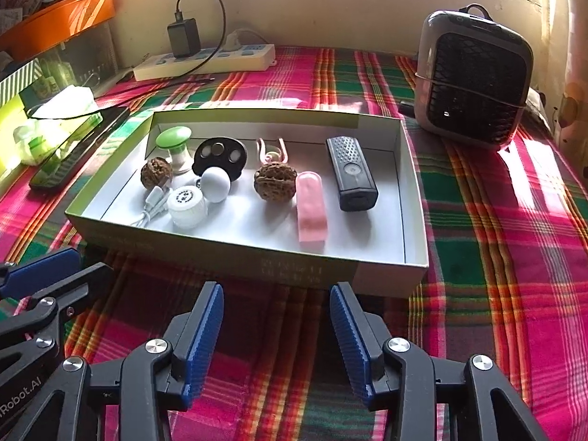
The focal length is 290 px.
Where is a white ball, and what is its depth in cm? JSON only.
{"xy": [214, 181], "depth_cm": 20.6}
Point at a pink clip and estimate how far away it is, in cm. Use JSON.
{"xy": [312, 209], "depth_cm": 17.9}
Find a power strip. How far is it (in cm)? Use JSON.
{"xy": [251, 57], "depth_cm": 39.6}
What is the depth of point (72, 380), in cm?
5.5
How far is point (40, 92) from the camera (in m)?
0.43
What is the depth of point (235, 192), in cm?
22.5
